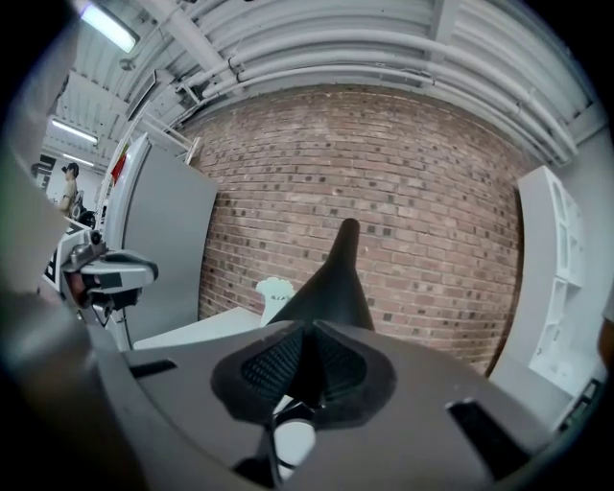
Depth reading at point (271, 144)?
=> Roughly 84.2 cm from the viewpoint.
From the camera, how far is point (200, 215)?
=> The camera is 75.1 cm from point (200, 215).
Tell me how far into the scene point (198, 272) sits, measured from the camera.
=> 81.0 cm from the camera.
How far from point (392, 235) is point (245, 194)?
=> 89.0 cm or so.
Check which of point (245, 194) and point (358, 207) is farther from the camera.
=> That's point (245, 194).
Report the depth value at point (392, 235).
=> I'd estimate 64.7 cm.
the depth at point (402, 171)?
=> Point (402, 171) sits about 64.8 cm away.
